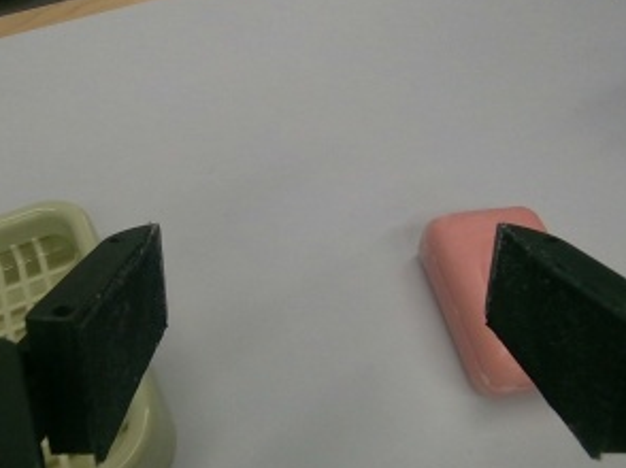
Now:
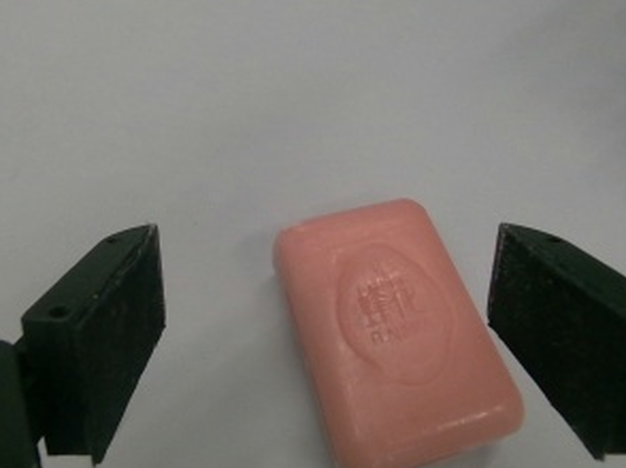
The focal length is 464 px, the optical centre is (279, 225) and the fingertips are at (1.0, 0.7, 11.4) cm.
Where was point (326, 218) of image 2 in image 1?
[467, 212]
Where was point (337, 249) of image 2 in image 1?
[477, 234]
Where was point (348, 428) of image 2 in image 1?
[493, 349]
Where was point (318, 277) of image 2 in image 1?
[466, 250]
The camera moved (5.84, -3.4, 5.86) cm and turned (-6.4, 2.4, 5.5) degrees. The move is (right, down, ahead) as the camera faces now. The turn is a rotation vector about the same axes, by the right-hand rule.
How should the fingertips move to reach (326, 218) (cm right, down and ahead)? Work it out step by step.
Match in image 1: (467, 212)
Lens distortion: small
Without the rotation = (467, 212) rotated by (6.4, -2.4, -5.5) degrees = (442, 143)
Parallax in x = 442 - 326 = 116 px
Pixels from centre = 442 - 279 = 163 px
Depth = (focal length * move right - pixels from centre * move ahead) / parallax = (464 * 5.84 - 163 * 5.86) / 116 = (2709.76 - 955.18) / 116 = 1754.58 / 116 = 15.1 cm
Right of the camera = (x - centre x) * depth / focal length = (326 - 279) * 15.1 / 464 = 1.5 cm
Down from the camera = (y - centre y) * depth / focal length = (218 - 225) * 15.1 / 464 = -0.2 cm
From the fingertips = (right, down, depth) - fingertips = (1.5, -0.2, 15.1) - (1.0, 0.7, 11.4) = (0.5, -0.9, 3.7) cm
Between the fingers? no
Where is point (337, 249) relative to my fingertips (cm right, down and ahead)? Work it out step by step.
Match in image 1: (477, 234)
Lens distortion: small
Without the rotation = (477, 234) rotated by (6.4, -2.4, -5.5) degrees = (453, 164)
Parallax in x = 453 - 337 = 116 px
Pixels from centre = 453 - 279 = 174 px
Depth = (focal length * move right - pixels from centre * move ahead) / parallax = (464 * 5.84 - 174 * 5.86) / 116 = (2709.76 - 1019.64) / 116 = 1690.12 / 116 = 14.6 cm
Right of the camera = (x - centre x) * depth / focal length = (337 - 279) * 14.6 / 464 = 1.8 cm
Down from the camera = (y - centre y) * depth / focal length = (249 - 225) * 14.6 / 464 = 0.8 cm
From the fingertips = (right, down, depth) - fingertips = (1.8, 0.8, 14.6) - (1.0, 0.7, 11.4) = (0.8, 0.1, 3.2) cm
Between the fingers? no
